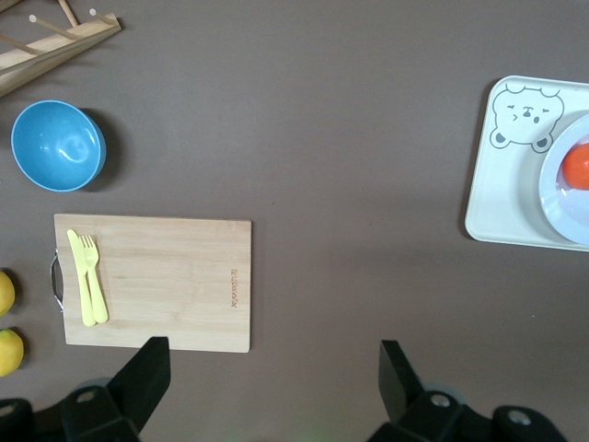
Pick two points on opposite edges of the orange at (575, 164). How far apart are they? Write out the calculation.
True span ~ 6.4 cm
Edge pixels: (575, 147), (575, 188)
Span in the image = 188 - 147 = 41 px
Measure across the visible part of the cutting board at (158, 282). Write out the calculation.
True span ~ 32.4 cm
Edge pixels: (63, 279), (250, 286)
Span in the image = sqrt((250 - 63)**2 + (286 - 279)**2) = 187 px
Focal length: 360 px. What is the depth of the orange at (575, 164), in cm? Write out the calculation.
Distance = focal length * true span / span in the image = 360 * 6.4 / 41 = 56.2 cm
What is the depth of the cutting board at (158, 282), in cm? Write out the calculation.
Distance = focal length * true span / span in the image = 360 * 32.4 / 187 = 62.4 cm
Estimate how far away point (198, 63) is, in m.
0.558
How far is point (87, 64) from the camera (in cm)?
55.9
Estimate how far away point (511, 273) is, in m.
0.618
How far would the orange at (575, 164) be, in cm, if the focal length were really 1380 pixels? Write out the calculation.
Distance = focal length * true span / span in the image = 1380 * 6.4 / 41 = 215.4 cm
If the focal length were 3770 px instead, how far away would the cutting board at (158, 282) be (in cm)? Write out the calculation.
Distance = focal length * true span / span in the image = 3770 * 32.4 / 187 = 653.2 cm
